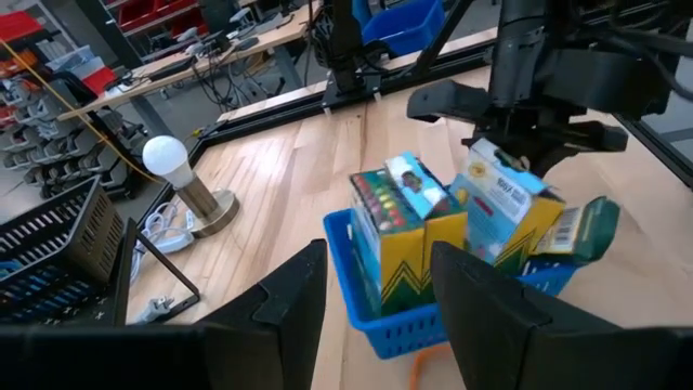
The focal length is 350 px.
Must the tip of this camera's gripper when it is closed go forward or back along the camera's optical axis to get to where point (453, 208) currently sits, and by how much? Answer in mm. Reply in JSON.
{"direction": "forward", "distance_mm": 86}

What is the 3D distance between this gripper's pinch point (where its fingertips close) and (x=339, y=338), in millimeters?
248

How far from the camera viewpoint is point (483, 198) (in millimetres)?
229

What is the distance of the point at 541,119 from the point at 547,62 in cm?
4.0

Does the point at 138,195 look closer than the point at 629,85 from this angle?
No

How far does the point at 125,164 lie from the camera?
274.6 cm

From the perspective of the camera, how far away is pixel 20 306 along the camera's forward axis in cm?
25.8

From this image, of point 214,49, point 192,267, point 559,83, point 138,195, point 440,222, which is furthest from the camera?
point 138,195

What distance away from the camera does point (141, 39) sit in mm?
4273

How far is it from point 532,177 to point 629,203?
20.4cm

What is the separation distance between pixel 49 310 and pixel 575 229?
0.371 metres

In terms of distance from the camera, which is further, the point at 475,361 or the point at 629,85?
the point at 629,85

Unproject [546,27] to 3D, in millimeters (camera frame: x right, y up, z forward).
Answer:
(134, 116, 236)

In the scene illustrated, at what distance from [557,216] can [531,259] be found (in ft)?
0.106

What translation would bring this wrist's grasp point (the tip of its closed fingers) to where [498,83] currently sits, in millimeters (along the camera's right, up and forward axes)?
(98, 102, 143)

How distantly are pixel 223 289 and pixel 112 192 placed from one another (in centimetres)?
297.6

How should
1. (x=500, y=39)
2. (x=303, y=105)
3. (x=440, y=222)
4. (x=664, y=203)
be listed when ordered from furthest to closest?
1. (x=303, y=105)
2. (x=664, y=203)
3. (x=500, y=39)
4. (x=440, y=222)

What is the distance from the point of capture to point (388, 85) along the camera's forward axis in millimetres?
689

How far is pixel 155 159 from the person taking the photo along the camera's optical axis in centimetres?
48.3

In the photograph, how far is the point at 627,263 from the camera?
289 millimetres

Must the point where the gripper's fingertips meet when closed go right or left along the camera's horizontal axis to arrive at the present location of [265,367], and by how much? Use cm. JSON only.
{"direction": "left", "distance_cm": 2.3}

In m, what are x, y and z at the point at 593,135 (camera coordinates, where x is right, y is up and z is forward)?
(0.189, 0.048, 0.268)

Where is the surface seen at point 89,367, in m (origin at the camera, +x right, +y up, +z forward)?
(-0.027, -0.017, 0.036)

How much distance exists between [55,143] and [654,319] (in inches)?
131.23

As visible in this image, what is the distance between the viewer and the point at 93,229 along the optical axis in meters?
0.278

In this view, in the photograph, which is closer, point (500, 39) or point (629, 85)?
point (629, 85)

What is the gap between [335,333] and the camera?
335mm
